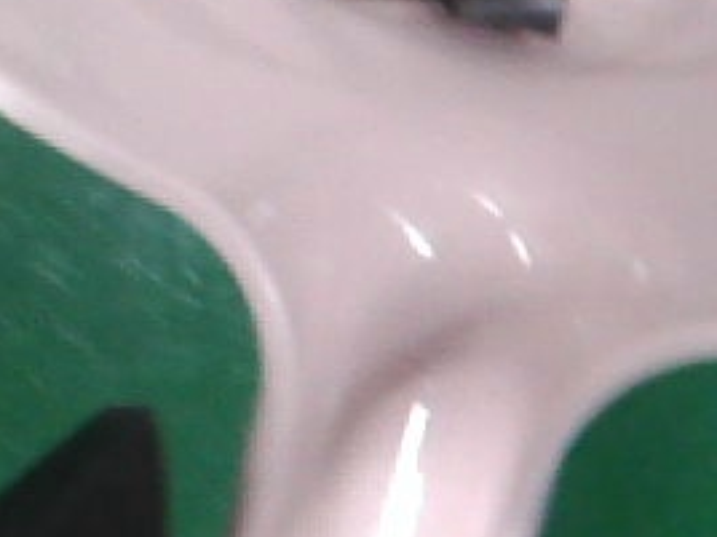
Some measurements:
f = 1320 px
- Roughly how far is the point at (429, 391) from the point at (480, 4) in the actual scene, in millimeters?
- About 53mm apart.
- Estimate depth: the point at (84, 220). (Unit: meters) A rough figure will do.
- I'd say 0.21m.
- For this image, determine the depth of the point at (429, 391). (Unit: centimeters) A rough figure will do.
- Close to 13cm.
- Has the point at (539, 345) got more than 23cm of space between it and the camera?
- No.
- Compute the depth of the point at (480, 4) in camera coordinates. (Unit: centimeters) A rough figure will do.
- It's roughly 16cm from the lens.
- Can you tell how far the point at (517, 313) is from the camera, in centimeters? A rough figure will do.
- The depth is 13cm.
